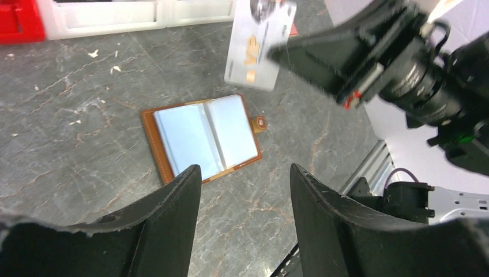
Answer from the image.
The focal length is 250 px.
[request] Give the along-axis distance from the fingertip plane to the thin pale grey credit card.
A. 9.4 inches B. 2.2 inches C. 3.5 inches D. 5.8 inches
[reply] D. 5.8 inches
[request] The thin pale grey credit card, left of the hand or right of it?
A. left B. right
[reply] B. right
